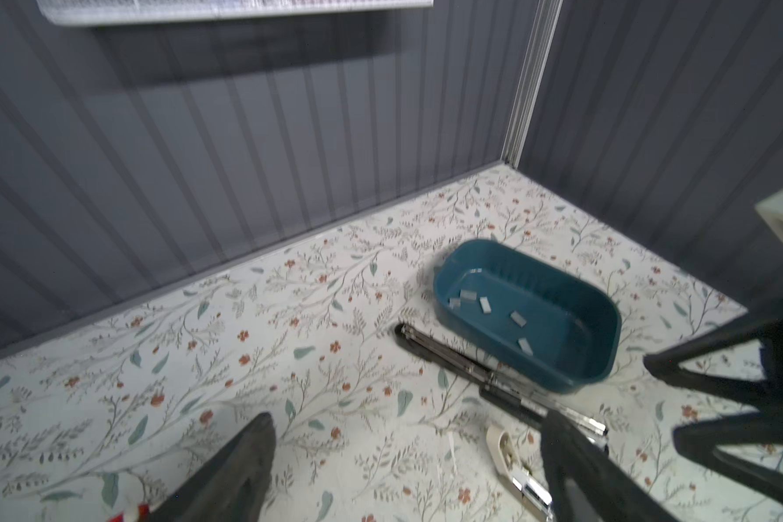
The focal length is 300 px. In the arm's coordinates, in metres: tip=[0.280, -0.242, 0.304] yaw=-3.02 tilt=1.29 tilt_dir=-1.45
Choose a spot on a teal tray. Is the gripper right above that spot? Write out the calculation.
Teal tray: at (554, 384)
Going straight down, the gripper lands: below the picture
Offset right in the picture: about 0.185 m
Offset up in the picture: about 0.132 m
Picture right, in the arm's axes = (cos(yaw), sin(yaw)) = (cos(-3.02), sin(-3.02)) = (-0.993, -0.121)
Picture up, in the arm's axes = (-sin(yaw), cos(yaw)) = (0.121, -0.993)
Move = offset right * picture right + offset up * picture up = 0.185 * (-0.993, -0.121) + 0.132 * (0.121, -0.993) = (-0.168, -0.153) m
New position = tip + move = (0.280, -0.242) + (-0.168, -0.153) = (0.112, -0.395) m
Length of the move = sqrt((-0.168)^2 + (-0.153)^2) = 0.227 m
Lined up (within 0.02 m)? 0.227 >= 0.02, so no
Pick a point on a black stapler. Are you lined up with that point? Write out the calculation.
Black stapler: at (441, 356)
Going straight down, the gripper lands: below the picture
Offset right in the picture: about 0.052 m
Offset up in the picture: about 0.175 m
Picture right, in the arm's axes = (cos(yaw), sin(yaw)) = (cos(-3.02), sin(-3.02)) = (-0.993, -0.121)
Picture up, in the arm's axes = (-sin(yaw), cos(yaw)) = (0.121, -0.993)
Move = offset right * picture right + offset up * picture up = 0.052 * (-0.993, -0.121) + 0.175 * (0.121, -0.993) = (-0.030, -0.180) m
New position = tip + move = (0.280, -0.242) + (-0.030, -0.180) = (0.250, -0.422) m
Length of the move = sqrt((-0.030)^2 + (-0.180)^2) = 0.182 m
Lined up (within 0.02 m)? 0.182 >= 0.02, so no
